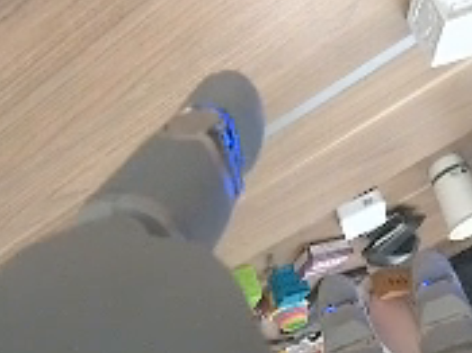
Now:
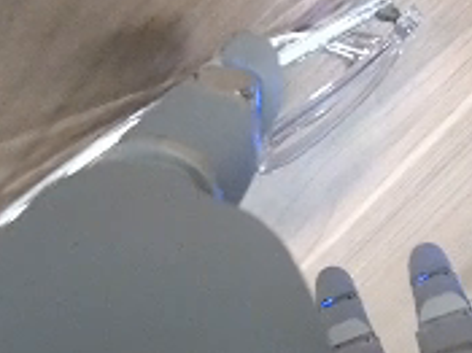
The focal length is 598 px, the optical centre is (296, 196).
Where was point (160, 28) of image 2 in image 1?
out of view
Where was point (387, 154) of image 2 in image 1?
out of view
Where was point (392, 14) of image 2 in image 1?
out of view
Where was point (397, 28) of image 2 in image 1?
out of view
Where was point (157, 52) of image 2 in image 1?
out of view
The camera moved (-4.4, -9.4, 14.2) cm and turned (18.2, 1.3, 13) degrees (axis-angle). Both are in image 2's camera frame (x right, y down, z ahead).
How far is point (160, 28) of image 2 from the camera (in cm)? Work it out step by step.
In image 1: out of view, so can't triangulate
Depth ≈ 16.5 cm
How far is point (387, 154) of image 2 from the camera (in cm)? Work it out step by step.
In image 1: out of view, so can't triangulate
Depth ≈ 25.5 cm
